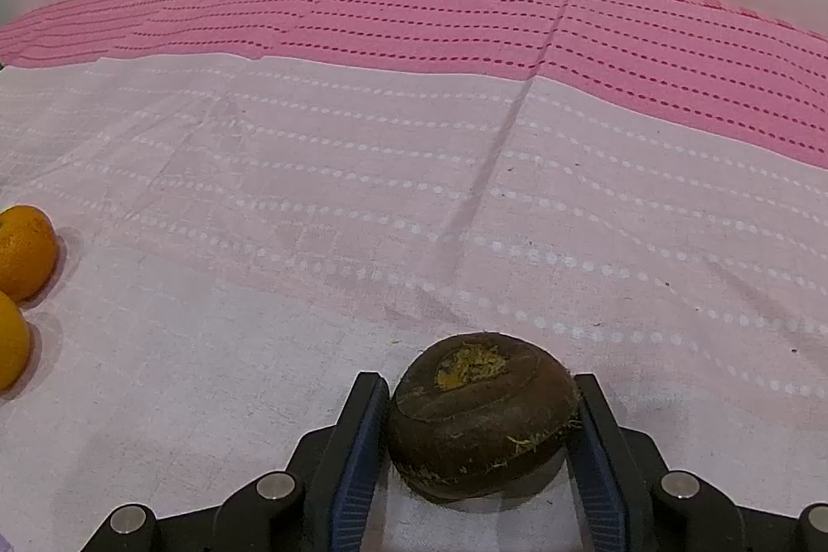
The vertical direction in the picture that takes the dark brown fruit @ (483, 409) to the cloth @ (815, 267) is up.
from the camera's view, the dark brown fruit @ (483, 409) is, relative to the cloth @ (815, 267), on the left.
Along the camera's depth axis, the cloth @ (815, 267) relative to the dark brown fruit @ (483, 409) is farther.
